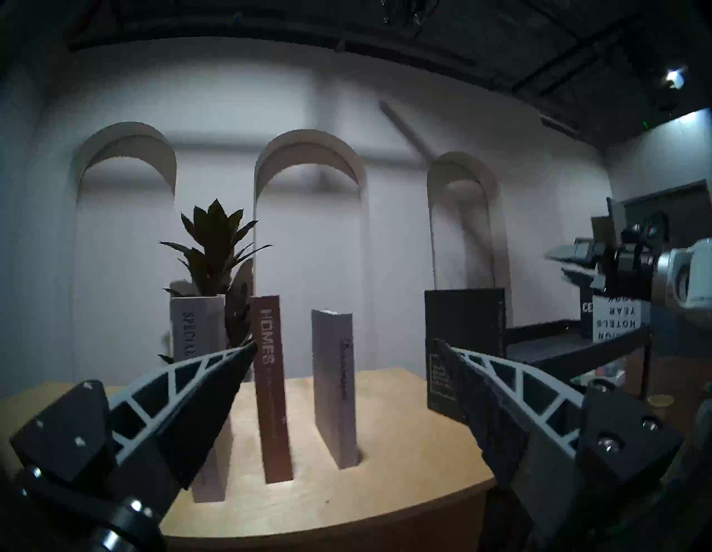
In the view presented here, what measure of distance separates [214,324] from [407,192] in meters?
1.911

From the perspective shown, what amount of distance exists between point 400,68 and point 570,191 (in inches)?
99.17

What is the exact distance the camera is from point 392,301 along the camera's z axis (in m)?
1.918

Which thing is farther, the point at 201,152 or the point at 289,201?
the point at 289,201

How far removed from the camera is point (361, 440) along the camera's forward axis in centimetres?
46.8

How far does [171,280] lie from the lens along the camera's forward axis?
5.155 feet

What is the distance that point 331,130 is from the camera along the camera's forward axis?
1904 millimetres

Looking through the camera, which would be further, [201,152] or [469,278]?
[469,278]

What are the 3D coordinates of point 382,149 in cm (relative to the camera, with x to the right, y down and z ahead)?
(25.7, -95.1, 200.7)

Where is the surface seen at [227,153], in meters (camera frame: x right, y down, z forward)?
(-0.786, -0.786, 1.686)

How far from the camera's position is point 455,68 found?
2301 millimetres

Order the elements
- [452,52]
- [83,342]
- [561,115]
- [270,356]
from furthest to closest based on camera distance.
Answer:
1. [452,52]
2. [561,115]
3. [83,342]
4. [270,356]

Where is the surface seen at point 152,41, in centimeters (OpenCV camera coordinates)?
(-149.9, -177.9, 156.8)

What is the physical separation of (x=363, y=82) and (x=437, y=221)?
128.9 cm

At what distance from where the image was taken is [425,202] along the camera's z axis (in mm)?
2064

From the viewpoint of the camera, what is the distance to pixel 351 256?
205.3 cm

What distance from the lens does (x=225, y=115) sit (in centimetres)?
170.2

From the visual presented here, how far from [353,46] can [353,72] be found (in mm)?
314

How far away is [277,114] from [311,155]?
0.375 m

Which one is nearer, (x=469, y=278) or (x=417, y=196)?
(x=417, y=196)

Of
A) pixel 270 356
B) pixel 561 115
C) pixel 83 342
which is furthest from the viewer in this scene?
pixel 561 115

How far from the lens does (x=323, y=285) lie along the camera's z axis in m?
1.975

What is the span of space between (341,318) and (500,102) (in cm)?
314.4
